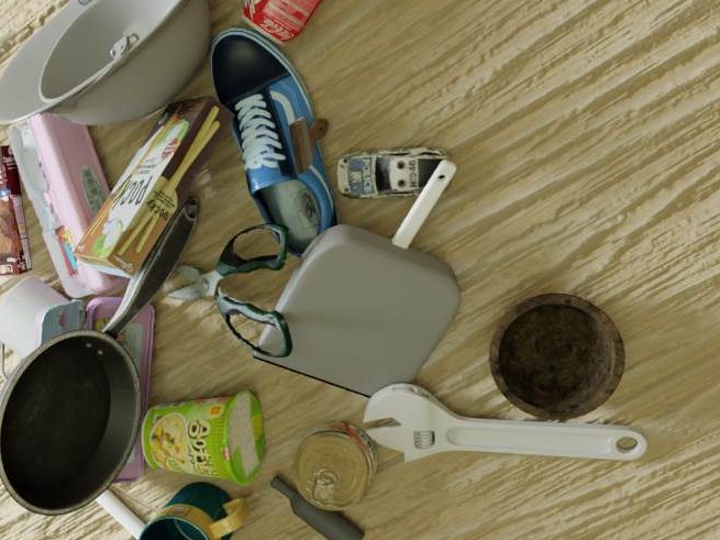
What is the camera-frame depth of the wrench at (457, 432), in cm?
100.9
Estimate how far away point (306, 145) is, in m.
0.944
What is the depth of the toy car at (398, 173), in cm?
98.6
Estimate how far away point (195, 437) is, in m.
1.025
